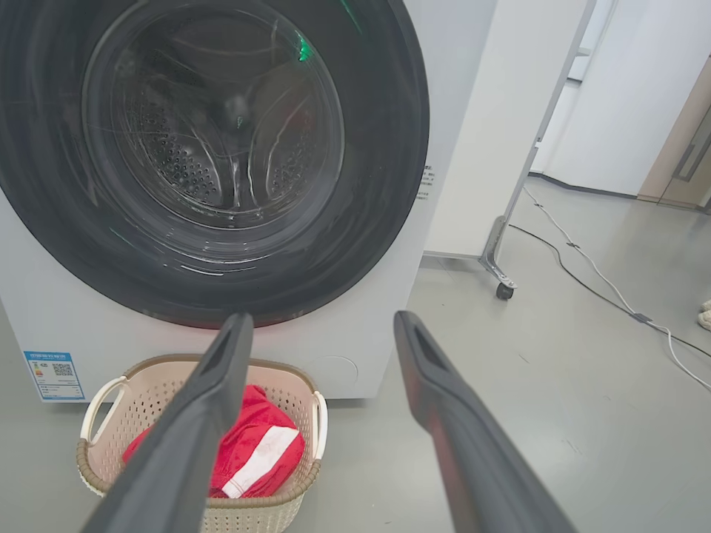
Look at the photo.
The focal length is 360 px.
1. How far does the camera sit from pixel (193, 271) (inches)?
18.5 in
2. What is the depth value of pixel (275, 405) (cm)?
51.1 cm
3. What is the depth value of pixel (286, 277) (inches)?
18.9 in
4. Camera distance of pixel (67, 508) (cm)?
42.0 cm
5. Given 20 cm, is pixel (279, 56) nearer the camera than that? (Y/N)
N
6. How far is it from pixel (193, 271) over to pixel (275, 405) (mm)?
225 mm
